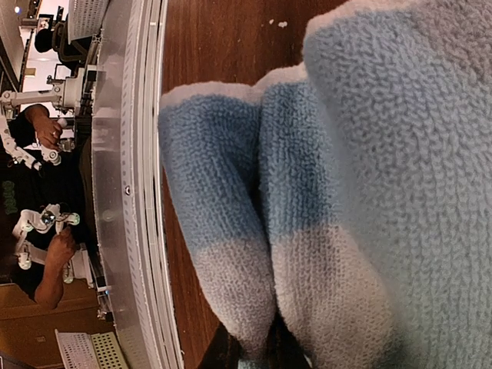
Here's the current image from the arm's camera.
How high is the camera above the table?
3 inches

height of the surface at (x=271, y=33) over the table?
0 inches

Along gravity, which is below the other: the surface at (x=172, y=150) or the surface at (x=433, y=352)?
the surface at (x=433, y=352)

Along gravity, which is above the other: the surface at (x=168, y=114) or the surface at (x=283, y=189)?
the surface at (x=168, y=114)

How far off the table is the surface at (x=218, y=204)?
1 inch

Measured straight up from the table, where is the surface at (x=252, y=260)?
1 inch

